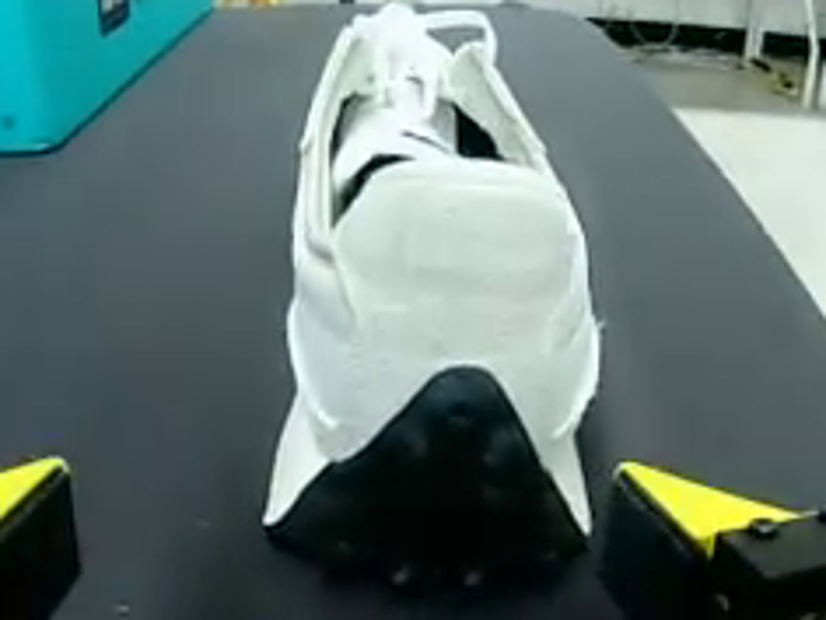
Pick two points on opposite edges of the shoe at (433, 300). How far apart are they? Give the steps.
Physical span ≈ 6.7 cm
Opposite edges: (292, 287), (595, 315)
Span in the image = √((595 − 292)² + (315 − 287)²) = 304 px
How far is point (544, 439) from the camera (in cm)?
16.0
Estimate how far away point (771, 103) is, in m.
2.62
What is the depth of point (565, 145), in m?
0.43
